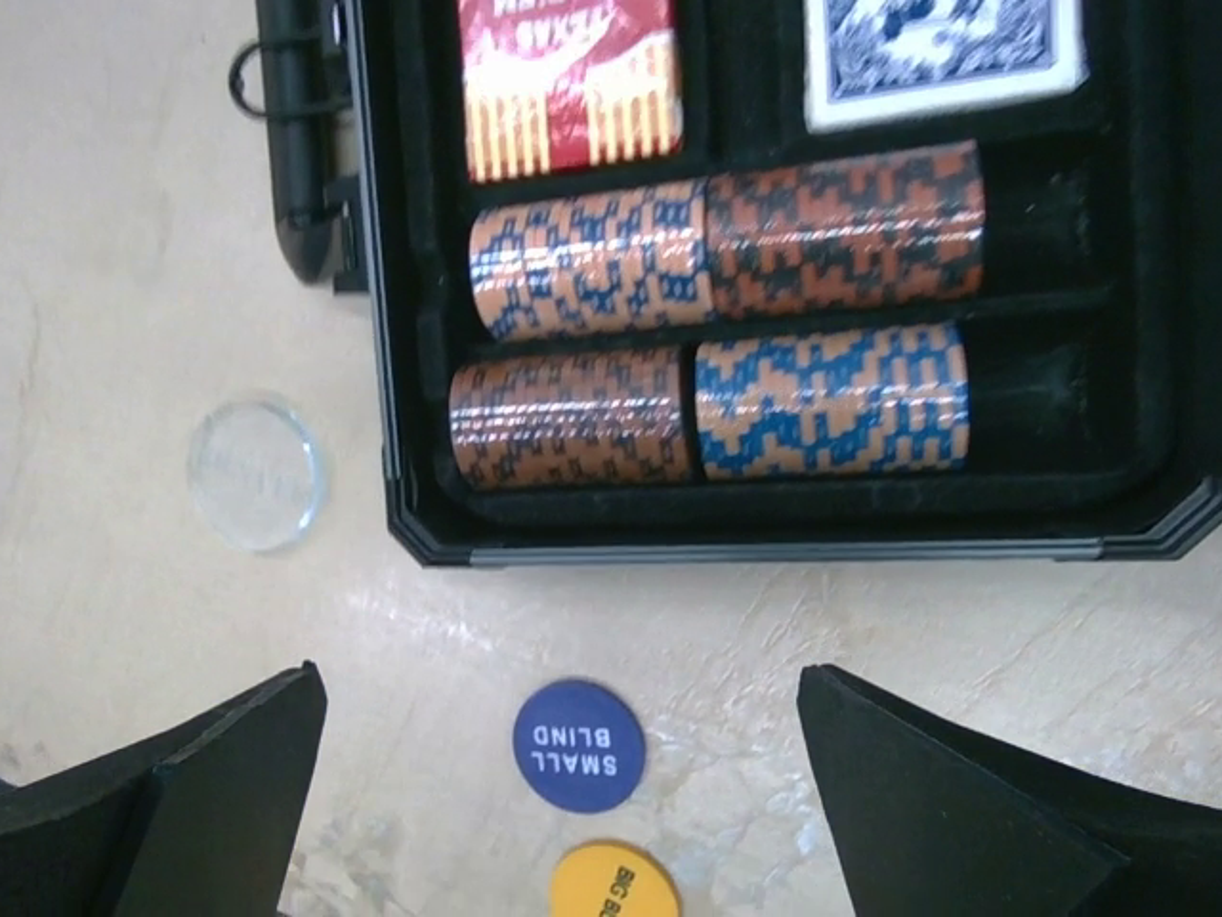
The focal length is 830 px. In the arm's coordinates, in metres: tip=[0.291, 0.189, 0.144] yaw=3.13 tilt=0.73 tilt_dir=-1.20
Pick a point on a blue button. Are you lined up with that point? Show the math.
Blue button: pixel (579, 734)
Going straight down, the gripper lands at: (691, 552)
Gap right in the picture ~ -0.038 m
Gap up in the picture ~ -0.066 m
Picture right, in the arm's axes = (cos(yaw), sin(yaw)) = (cos(3.13), sin(3.13)) = (-1.000, 0.012)
Picture up, in the arm's axes = (-sin(yaw), cos(yaw)) = (-0.012, -1.000)
Move = gap right * picture right + gap up * picture up = -0.038 * (-1.000, 0.012) + (-0.066) * (-0.012, -1.000) = (0.039, 0.066) m
New position = tip + move = (0.291, 0.189) + (0.039, 0.066) = (0.330, 0.255) m
Length of the move = sqrt(0.039**2 + 0.066**2) = 0.077 m
Lined up (within 0.02 m)? 0.077 >= 0.02, so no
